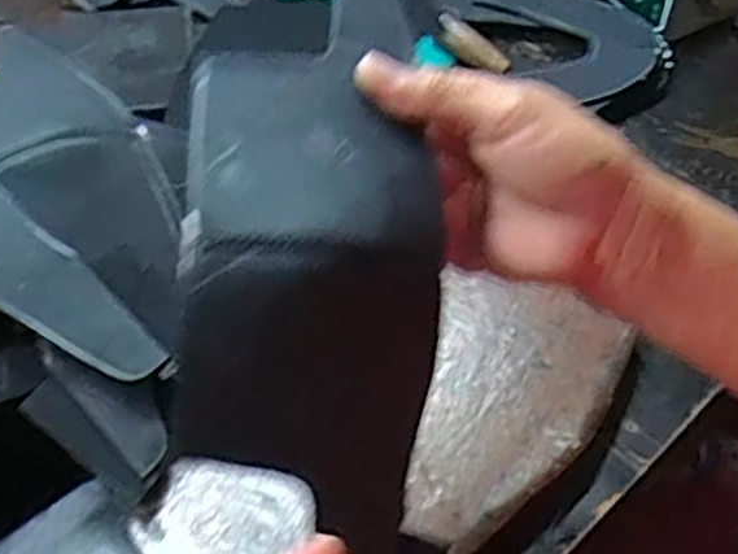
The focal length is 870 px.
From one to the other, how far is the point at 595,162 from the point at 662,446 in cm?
20.7

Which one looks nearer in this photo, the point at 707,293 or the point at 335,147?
the point at 335,147

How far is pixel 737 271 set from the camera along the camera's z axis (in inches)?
13.08

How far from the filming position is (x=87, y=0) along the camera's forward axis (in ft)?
2.383

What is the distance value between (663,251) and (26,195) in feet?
0.943

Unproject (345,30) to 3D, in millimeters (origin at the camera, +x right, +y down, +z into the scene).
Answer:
(-9, -96, 336)

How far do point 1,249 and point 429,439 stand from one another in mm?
217

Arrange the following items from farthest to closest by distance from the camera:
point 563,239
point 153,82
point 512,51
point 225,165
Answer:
point 512,51, point 153,82, point 563,239, point 225,165

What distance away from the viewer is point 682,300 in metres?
0.335

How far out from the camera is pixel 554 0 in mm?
691

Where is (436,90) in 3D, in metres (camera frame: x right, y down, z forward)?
(0.025, -0.068, 0.314)

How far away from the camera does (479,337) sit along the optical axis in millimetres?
478

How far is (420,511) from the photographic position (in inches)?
16.23

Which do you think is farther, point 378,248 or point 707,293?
point 707,293

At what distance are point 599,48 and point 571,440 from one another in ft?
1.110

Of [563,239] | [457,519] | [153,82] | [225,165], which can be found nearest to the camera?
[225,165]

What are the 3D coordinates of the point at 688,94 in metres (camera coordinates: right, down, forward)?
(0.240, -0.137, 0.632)

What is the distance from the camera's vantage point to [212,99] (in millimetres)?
296

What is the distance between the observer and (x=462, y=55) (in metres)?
0.662

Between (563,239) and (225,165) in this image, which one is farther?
(563,239)

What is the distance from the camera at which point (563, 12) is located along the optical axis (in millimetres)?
680

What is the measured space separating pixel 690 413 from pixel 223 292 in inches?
11.50

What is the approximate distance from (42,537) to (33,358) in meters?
0.084
